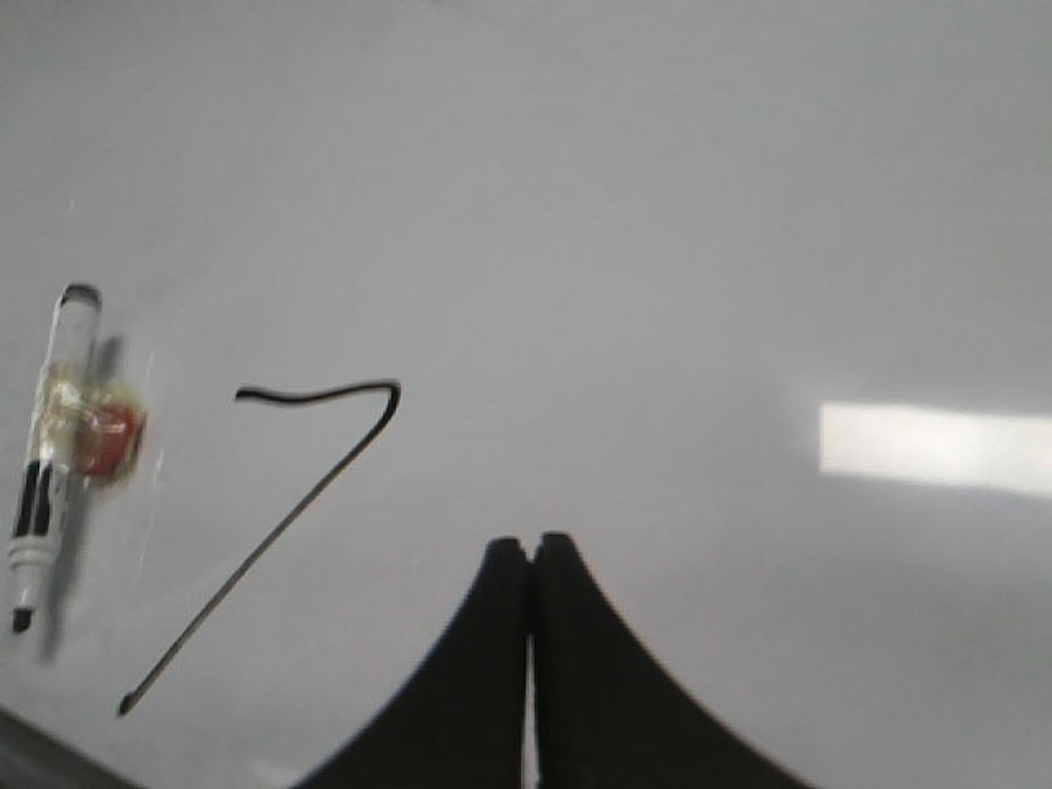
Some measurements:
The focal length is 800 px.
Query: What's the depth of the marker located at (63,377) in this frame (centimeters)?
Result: 30.8
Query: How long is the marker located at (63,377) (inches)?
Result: 5.3
